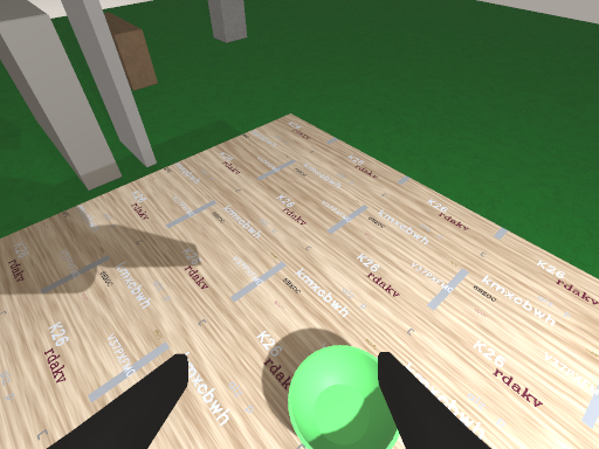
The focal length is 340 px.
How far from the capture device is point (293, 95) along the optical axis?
2.21 m

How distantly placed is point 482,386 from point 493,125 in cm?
198.1

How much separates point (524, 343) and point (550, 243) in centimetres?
119.2

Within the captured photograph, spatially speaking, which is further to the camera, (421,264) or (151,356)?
(421,264)

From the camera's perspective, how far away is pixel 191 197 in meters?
0.53

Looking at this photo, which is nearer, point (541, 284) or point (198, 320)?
point (198, 320)

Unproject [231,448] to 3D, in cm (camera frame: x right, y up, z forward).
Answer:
(-5.8, -19.1, 29.4)

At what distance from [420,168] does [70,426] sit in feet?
5.30

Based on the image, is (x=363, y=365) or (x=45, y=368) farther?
(x=45, y=368)

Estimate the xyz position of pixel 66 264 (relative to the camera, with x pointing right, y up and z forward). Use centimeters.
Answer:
(-29.5, -5.1, 43.4)

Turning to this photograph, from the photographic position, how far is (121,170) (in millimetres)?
1644

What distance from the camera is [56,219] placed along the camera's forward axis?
49.2cm

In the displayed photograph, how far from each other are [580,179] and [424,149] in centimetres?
70.7

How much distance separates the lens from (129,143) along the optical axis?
1.69 meters

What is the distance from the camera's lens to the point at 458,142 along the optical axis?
1816 millimetres

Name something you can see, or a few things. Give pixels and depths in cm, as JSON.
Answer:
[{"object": "bowl", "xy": [341, 401], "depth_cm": 31.6}]

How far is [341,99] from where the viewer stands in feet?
7.10

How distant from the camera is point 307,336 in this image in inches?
14.41
